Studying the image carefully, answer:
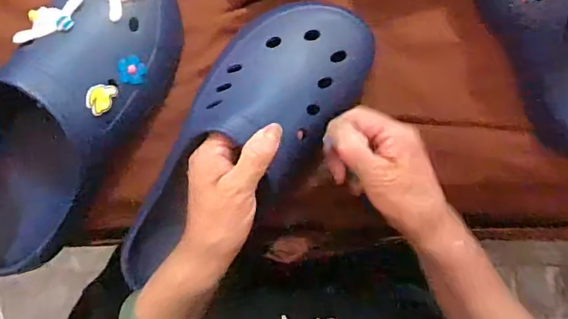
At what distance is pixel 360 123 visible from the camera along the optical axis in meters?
0.39

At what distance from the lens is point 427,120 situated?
1.705 feet

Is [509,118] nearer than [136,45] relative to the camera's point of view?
No

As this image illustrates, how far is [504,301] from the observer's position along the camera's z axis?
413 millimetres

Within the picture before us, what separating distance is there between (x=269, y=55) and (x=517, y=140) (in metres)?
0.26

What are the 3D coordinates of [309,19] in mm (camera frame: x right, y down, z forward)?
(22, -121, 421)

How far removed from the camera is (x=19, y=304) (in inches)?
39.61

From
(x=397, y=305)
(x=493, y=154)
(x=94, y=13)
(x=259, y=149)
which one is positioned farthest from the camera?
(x=493, y=154)

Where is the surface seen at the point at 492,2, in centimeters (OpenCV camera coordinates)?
(19.6, -14.9, 46.8)

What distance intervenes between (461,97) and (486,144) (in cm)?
5.3

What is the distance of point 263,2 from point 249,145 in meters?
0.19

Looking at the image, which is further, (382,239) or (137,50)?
(382,239)

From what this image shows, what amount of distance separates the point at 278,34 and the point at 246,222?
0.16 meters

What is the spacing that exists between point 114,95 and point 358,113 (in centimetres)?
20.1

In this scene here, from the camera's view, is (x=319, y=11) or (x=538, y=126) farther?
(x=538, y=126)

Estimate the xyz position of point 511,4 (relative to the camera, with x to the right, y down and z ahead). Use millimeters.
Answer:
(208, -143, 457)

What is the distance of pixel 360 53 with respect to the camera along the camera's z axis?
425 mm

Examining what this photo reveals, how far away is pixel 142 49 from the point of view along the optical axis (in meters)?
0.43

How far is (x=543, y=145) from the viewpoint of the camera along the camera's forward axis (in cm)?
48.5

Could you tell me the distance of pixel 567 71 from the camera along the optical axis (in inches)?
17.84

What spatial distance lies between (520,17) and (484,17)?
33 mm

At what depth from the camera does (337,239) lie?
478 mm

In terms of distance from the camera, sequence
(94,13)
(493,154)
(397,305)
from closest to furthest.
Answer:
(94,13) → (397,305) → (493,154)
